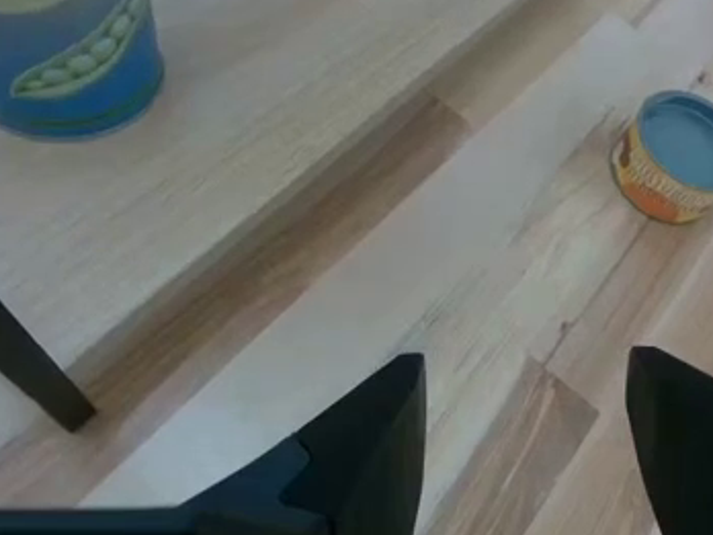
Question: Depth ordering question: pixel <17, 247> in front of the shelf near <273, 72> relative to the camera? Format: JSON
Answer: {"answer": true}

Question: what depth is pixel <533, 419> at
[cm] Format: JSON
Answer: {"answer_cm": 27.8}

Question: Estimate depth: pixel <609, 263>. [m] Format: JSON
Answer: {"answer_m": 0.320}

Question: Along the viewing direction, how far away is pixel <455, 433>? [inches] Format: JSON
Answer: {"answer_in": 10.7}

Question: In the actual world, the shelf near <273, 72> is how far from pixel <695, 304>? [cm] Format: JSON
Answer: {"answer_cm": 23.0}

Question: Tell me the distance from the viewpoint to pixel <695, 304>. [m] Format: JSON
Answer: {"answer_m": 0.315}

